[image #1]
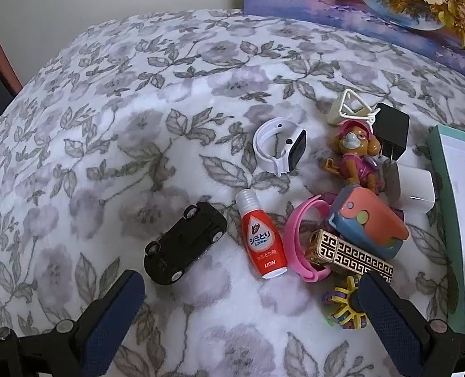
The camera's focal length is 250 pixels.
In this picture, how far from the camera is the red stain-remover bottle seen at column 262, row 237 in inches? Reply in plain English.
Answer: About 7.4 inches.
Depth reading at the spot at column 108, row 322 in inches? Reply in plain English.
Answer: 2.8 inches or so.
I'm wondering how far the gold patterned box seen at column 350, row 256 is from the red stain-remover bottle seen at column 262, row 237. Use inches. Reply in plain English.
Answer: I get 2.7 inches.
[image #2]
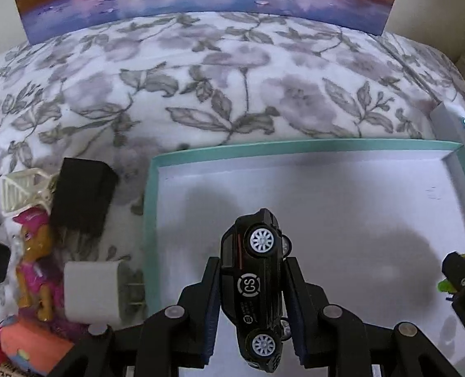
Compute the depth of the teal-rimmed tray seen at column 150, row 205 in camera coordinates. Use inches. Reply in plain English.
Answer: About 6.0 inches from the camera.
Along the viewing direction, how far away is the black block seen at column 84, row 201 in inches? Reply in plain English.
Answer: Maybe 6.0 inches.
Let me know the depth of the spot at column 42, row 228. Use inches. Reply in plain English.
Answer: I'd say 5.6 inches.
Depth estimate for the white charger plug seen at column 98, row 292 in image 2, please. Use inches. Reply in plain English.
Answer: Maybe 5.1 inches.
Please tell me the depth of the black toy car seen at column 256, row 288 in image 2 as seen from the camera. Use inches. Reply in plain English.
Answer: About 3.8 inches from the camera.
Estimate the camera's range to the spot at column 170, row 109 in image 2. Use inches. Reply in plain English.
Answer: Close to 8.4 inches.
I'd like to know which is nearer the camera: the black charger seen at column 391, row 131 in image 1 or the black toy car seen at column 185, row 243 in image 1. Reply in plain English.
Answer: Going with the black toy car.
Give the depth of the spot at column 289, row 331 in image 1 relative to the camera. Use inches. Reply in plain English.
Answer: Approximately 6.6 inches.
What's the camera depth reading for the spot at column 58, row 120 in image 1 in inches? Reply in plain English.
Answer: That's 13.0 inches.
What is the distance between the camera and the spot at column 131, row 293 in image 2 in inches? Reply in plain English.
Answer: 6.1 inches or so.
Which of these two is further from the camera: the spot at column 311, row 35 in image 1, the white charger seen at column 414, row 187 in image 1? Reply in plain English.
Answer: The spot at column 311, row 35 in image 1 lies farther out.
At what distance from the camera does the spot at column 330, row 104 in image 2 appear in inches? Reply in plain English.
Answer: Approximately 8.7 inches.
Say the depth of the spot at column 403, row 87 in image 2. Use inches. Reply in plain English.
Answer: 9.4 inches.
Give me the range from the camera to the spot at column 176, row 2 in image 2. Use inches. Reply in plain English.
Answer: About 10.8 inches from the camera.
